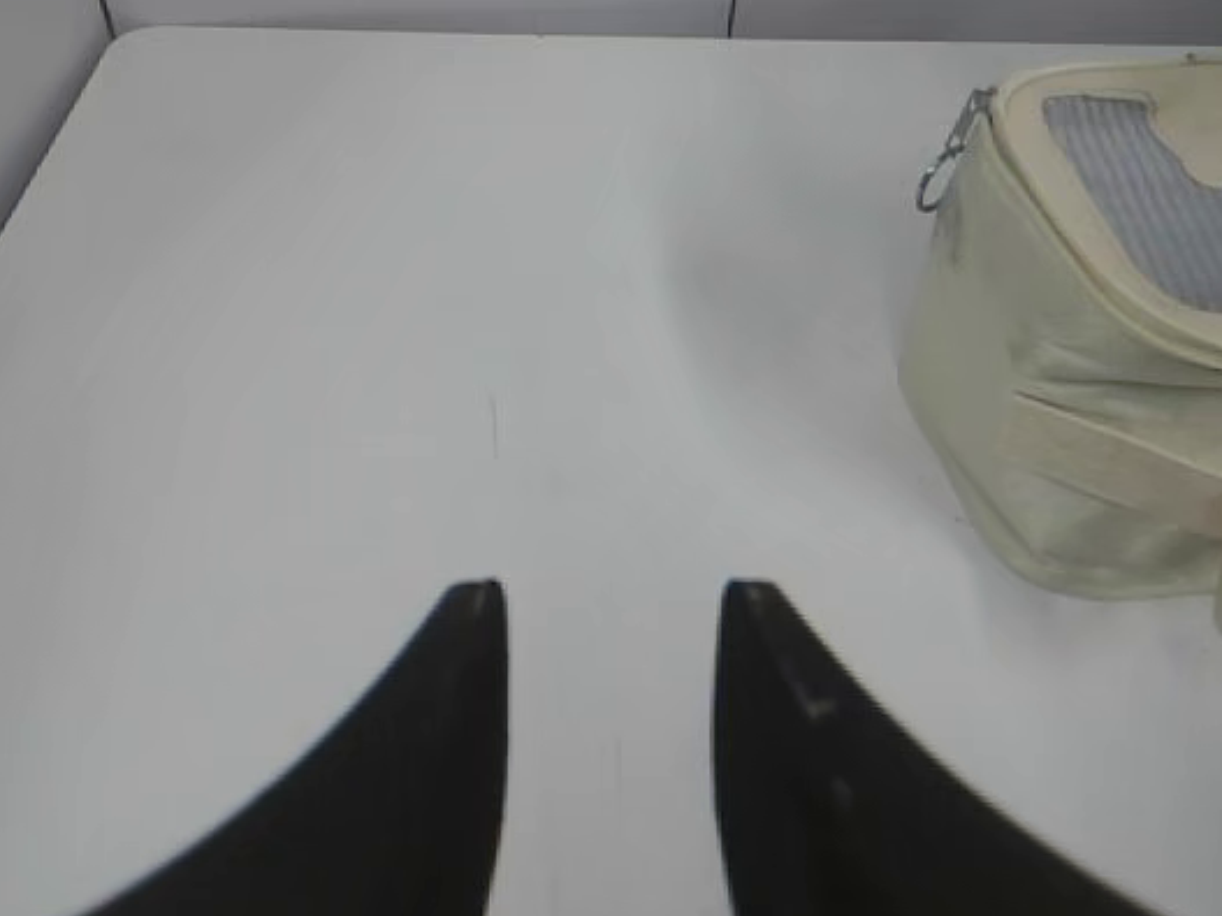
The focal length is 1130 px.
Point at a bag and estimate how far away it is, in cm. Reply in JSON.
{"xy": [1118, 362], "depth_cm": 29.5}
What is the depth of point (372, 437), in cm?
41.5
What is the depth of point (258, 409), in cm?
42.1
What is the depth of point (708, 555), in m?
0.385
